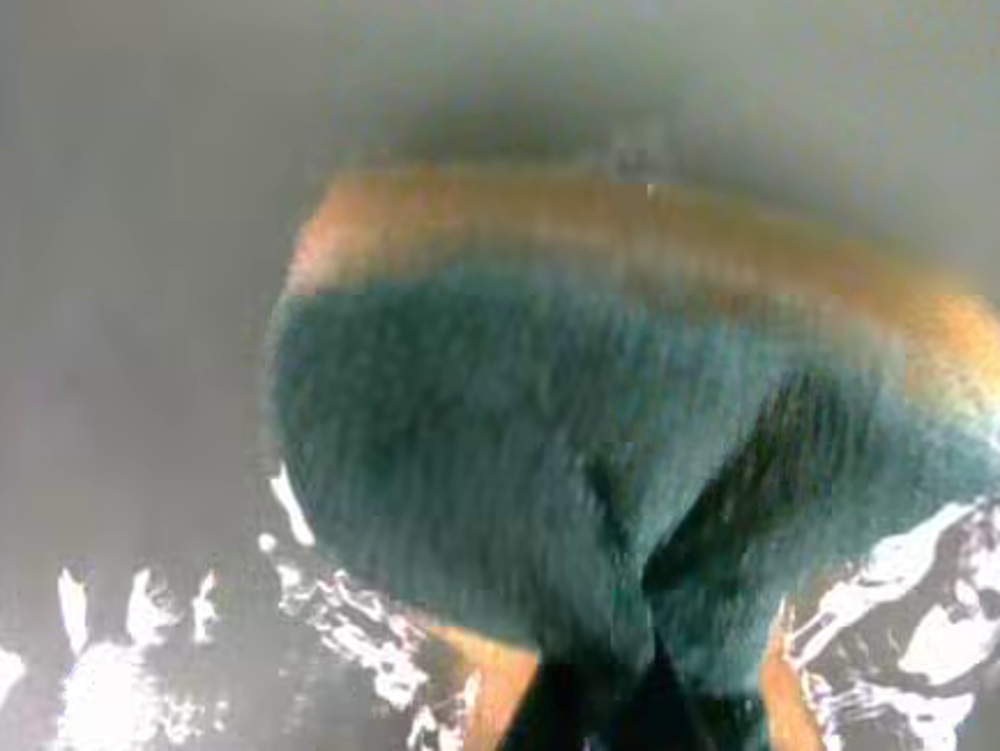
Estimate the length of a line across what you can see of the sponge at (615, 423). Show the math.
Actual size ≈ 7.9 cm
Opposite edges: (297, 253), (860, 554)
Size in pixels = sqrt((860 - 297)^2 + (554 - 253)^2) = 638 px
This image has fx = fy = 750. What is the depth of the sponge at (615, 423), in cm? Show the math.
Depth = focal length * actual size / size in pixels = 750 * 7.9 / 638 = 9.3 cm
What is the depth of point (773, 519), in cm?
9.4
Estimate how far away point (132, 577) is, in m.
0.098
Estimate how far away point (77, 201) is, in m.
0.081
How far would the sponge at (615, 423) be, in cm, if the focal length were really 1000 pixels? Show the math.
Depth = focal length * actual size / size in pixels = 1000 * 7.9 / 638 = 12.4 cm
